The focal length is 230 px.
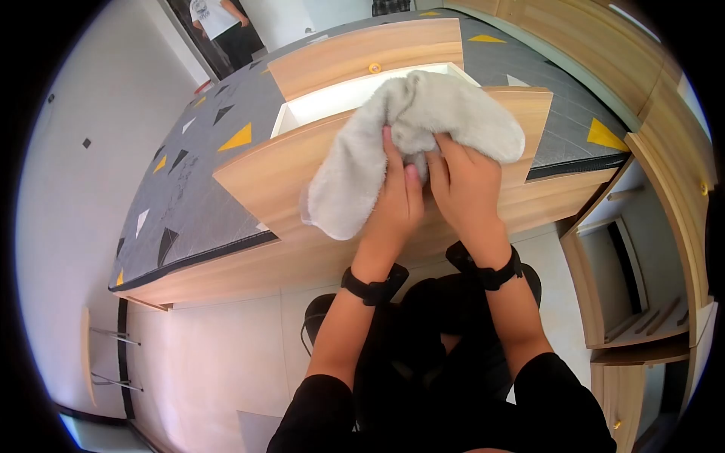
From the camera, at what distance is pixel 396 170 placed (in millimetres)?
215

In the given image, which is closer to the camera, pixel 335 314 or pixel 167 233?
pixel 335 314

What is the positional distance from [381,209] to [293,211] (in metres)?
0.121

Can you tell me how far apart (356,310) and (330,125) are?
231mm

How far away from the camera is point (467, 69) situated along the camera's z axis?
48.0cm

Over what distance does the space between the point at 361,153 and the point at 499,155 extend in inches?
5.02

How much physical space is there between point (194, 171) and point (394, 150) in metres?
0.690

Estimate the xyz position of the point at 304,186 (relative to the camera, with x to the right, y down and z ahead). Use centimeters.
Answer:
(-7.6, -6.4, 25.3)

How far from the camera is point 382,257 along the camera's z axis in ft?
0.957

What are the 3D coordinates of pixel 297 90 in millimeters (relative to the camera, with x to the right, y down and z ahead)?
(-153, -322, 394)

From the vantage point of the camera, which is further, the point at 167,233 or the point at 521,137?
the point at 167,233

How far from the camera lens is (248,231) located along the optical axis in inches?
14.57

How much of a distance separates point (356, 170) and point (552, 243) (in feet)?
2.368

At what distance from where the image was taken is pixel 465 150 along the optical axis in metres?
0.178

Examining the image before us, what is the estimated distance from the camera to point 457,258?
300mm

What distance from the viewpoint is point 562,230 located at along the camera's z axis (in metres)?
0.606

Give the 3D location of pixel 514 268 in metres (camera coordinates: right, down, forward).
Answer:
(0.166, 0.029, 0.229)

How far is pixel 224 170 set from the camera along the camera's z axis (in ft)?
0.693

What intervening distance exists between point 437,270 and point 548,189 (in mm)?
364

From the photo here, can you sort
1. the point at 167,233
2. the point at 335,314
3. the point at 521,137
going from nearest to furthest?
the point at 521,137, the point at 335,314, the point at 167,233

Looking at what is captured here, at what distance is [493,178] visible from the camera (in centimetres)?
18.8

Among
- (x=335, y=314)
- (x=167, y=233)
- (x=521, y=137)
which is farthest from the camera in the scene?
(x=167, y=233)
